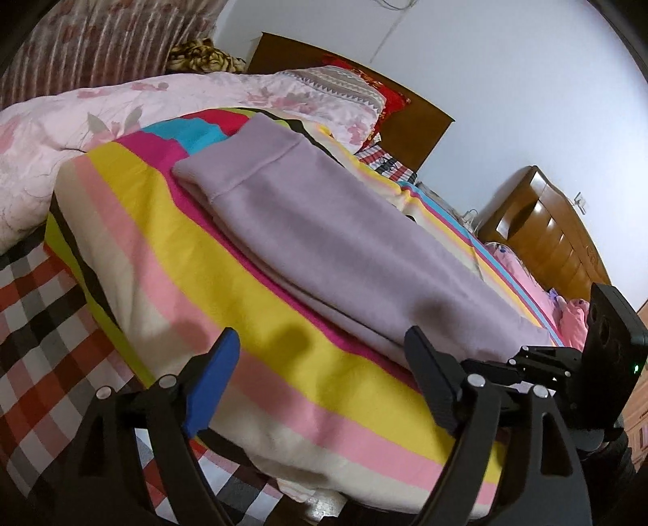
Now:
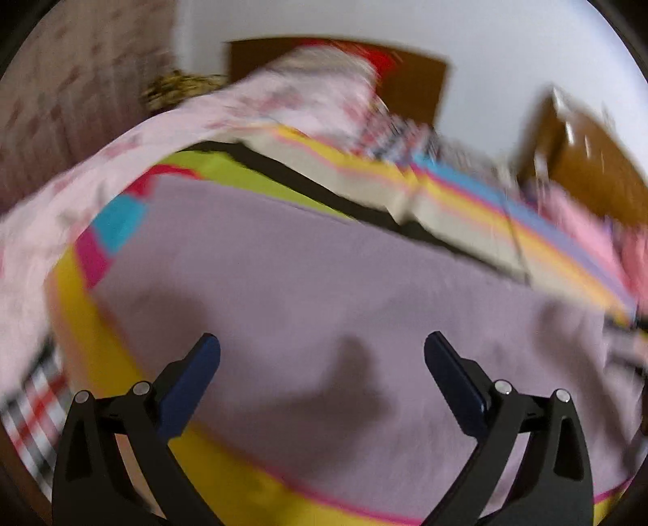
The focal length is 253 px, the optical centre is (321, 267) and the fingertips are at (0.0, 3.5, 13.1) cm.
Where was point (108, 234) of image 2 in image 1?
[183, 139]
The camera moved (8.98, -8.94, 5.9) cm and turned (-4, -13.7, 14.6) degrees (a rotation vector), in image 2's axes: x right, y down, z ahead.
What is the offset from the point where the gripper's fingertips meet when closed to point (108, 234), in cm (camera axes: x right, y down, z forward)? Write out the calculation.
Match in image 1: (183, 139)
Lens distortion: too large to triangulate
Depth by eye: about 19.5 cm
Right of the camera: about -22.7 cm
Down from the camera: about -3.5 cm
From the fingertips = (right, down, depth) - fingertips = (-22.7, -3.5, 19.5) - (0.0, 3.5, 13.1) = (-22.7, -7.0, 6.4) cm
Would the fingertips close on that exact spot? no
